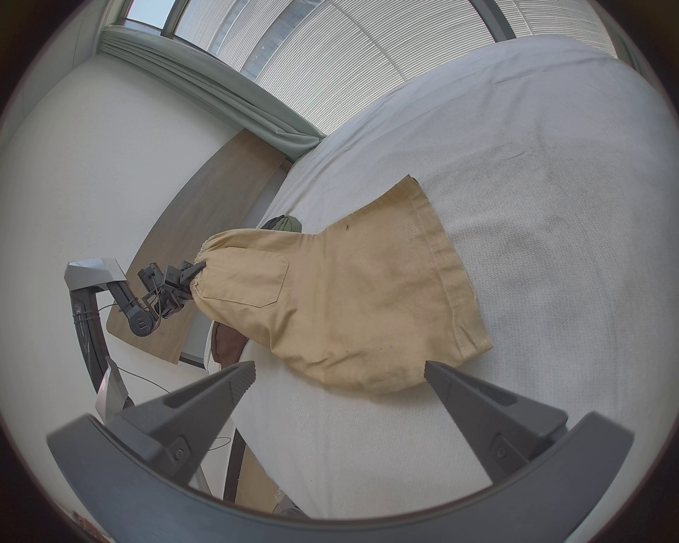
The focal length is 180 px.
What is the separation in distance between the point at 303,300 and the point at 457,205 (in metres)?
0.24

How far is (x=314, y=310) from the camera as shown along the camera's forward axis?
26.0 cm

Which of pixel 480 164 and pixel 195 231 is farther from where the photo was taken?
pixel 195 231

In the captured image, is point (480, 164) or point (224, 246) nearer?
point (480, 164)

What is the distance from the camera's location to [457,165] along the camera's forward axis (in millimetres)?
202

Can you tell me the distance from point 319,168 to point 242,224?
23.20 inches

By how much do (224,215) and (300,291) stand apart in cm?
91.4

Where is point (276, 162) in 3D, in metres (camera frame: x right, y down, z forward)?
(-0.455, -0.795, 1.177)

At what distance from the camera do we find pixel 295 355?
224 mm

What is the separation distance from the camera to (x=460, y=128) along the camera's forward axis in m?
0.23

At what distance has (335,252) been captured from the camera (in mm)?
300

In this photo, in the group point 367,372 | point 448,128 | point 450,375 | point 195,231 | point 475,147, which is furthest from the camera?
point 195,231

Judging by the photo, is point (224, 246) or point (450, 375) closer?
point (450, 375)

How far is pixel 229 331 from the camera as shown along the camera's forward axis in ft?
1.43

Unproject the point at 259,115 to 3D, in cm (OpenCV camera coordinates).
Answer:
(-50.9, -100.9, 90.3)

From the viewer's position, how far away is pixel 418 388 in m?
0.13

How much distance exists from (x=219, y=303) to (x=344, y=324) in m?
0.20

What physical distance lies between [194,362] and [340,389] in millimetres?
908

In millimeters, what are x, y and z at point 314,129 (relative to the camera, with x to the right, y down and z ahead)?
(-160, -950, 1030)

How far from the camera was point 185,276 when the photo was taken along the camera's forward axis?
0.890 feet

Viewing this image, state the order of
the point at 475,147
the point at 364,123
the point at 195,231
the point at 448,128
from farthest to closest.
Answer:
the point at 195,231 → the point at 364,123 → the point at 448,128 → the point at 475,147

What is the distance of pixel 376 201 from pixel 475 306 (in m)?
0.20

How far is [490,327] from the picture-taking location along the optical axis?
114mm
